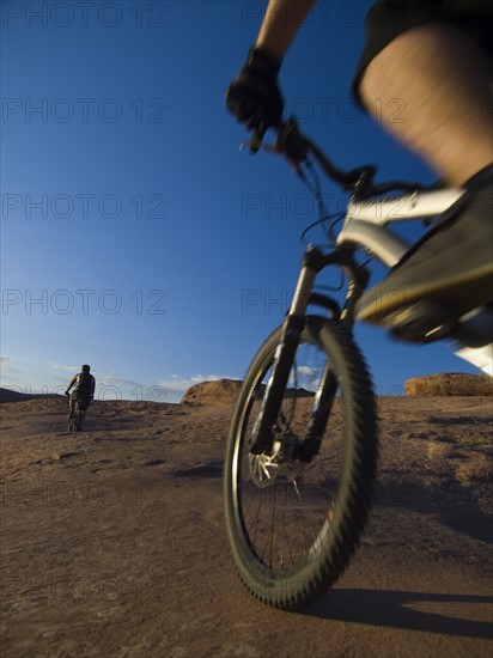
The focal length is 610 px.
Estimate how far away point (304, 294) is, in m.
1.400
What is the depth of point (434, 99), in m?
0.933
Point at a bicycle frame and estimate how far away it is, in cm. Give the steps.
Position in the image: (390, 212)
Edge pixels: (336, 243), (464, 190)
Apparent size = sqrt((464 - 336)**2 + (243 - 190)**2) = 139 px
Real size ~ 26.4 cm
Distance = focal length * real size / apparent size = 610 * 26.4 / 139 = 115.9 cm
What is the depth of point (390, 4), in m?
0.970
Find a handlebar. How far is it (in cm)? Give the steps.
Position in the image: (306, 146)
Edge pixels: (254, 134), (421, 189)
Apparent size = sqrt((421 - 254)**2 + (189 - 134)**2) = 176 px
Real size ~ 40.2 cm
Distance = focal length * real size / apparent size = 610 * 40.2 / 176 = 139.3 cm
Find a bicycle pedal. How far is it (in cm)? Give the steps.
Position in the image: (422, 322)
Edge pixels: (384, 324), (456, 320)
Apparent size = sqrt((456 - 384)**2 + (324 - 320)**2) = 72 px
Real size ~ 11.0 cm
Distance = focal length * real size / apparent size = 610 * 11.0 / 72 = 93.2 cm
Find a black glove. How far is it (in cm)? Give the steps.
Position in the image: (256, 92)
Edge pixels: (256, 135), (257, 48)
Apparent size = sqrt((257 - 256)**2 + (135 - 48)**2) = 87 px
Real size ~ 17.6 cm
Distance = focal length * real size / apparent size = 610 * 17.6 / 87 = 123.4 cm
